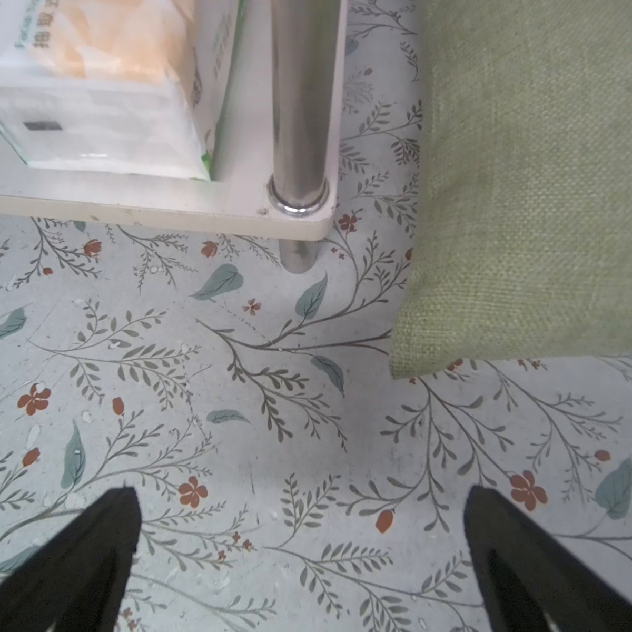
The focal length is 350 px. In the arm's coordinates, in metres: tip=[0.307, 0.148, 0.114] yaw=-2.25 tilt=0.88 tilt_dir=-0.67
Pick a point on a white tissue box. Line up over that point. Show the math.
White tissue box: at (96, 82)
Spot straight below the gripper: (303, 495)
Gap right in the picture ≈ -0.076 m
Gap up in the picture ≈ 0.131 m
Picture right, in the arm's axes = (cos(yaw), sin(yaw)) = (cos(-2.25), sin(-2.25)) = (-0.628, -0.778)
Picture up, in the arm's axes = (-sin(yaw), cos(yaw)) = (0.778, -0.628)
Move = gap right × picture right + gap up × picture up = -0.076 × (-0.628, -0.778) + 0.131 × (0.778, -0.628) = (0.150, -0.023) m
New position = tip + move = (0.307, 0.148) + (0.150, -0.023) = (0.457, 0.125) m
Distance to move = √(0.150² + (-0.023)²) = 0.152 m
Lined up before the move (within 0.02 m)? 0.152 ≥ 0.02, so no
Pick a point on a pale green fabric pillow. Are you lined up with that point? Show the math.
Pale green fabric pillow: at (616, 203)
Spot straight below the gripper: (303, 495)
Gap right in the picture ≈ 0.113 m
Gap up in the picture ≈ 0.095 m
Picture right, in the arm's axes = (cos(yaw), sin(yaw)) = (cos(-2.25), sin(-2.25)) = (-0.628, -0.778)
Picture up, in the arm's axes = (-sin(yaw), cos(yaw)) = (0.778, -0.628)
Move = gap right × picture right + gap up × picture up = 0.113 × (-0.628, -0.778) + 0.095 × (0.778, -0.628) = (0.003, -0.148) m
New position = tip + move = (0.307, 0.148) + (0.003, -0.148) = (0.310, 0.000) m
Distance to move = √(0.003² + (-0.148)²) = 0.148 m
Lined up (within 0.02 m)? 0.148 ≥ 0.02, so no
